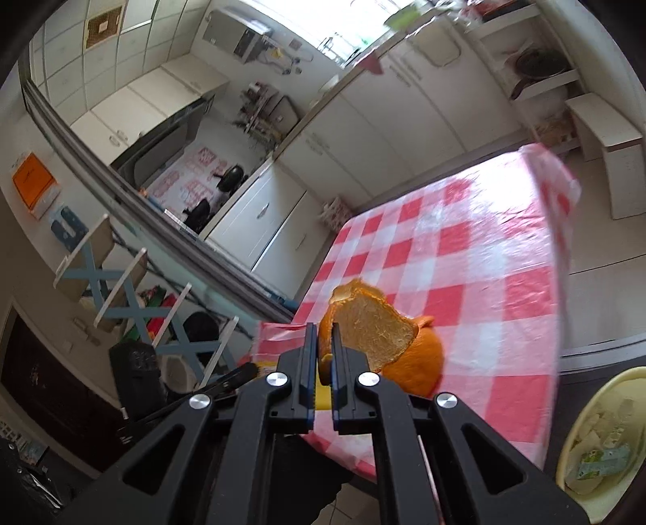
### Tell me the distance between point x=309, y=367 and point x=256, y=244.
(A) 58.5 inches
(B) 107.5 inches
(A)

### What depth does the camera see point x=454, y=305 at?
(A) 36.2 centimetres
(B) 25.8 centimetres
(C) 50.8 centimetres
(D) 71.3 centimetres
(B)

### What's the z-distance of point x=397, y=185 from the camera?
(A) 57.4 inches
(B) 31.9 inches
(A)

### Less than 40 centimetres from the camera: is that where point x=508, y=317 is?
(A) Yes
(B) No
(A)

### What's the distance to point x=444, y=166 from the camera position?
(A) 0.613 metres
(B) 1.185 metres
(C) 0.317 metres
(B)

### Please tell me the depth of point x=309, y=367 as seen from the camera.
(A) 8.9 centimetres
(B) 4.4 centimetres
(A)

